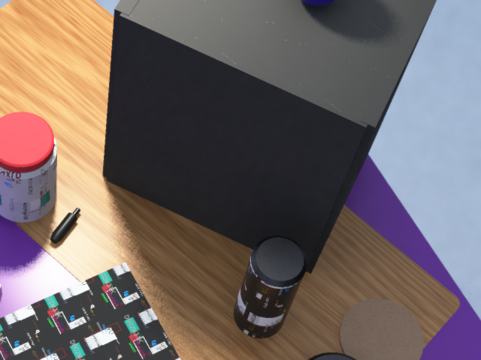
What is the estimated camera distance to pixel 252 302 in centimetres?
114.0

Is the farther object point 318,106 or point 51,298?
point 51,298

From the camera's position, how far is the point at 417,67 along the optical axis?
240.7cm

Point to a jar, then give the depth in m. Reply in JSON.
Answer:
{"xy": [27, 167], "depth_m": 1.138}

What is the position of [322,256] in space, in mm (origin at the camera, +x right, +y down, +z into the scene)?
(87, 82, 1262)

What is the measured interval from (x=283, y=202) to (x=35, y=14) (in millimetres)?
411

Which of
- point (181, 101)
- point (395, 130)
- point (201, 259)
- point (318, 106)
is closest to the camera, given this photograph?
point (318, 106)

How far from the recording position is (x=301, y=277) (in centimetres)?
110.0

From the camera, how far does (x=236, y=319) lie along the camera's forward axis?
1200 mm

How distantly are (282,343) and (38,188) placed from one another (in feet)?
0.953

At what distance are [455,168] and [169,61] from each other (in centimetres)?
134.1

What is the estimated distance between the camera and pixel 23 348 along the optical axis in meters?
1.153

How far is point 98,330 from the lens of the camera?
3.846 feet

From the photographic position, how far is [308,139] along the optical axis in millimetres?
1050

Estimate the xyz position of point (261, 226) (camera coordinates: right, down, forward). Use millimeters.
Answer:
(21, 47, 1208)

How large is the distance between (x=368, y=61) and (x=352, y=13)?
0.053 metres

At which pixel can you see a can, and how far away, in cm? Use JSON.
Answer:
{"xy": [269, 286], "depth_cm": 109.6}

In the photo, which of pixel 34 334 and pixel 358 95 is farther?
pixel 34 334

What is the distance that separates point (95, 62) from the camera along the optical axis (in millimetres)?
1346
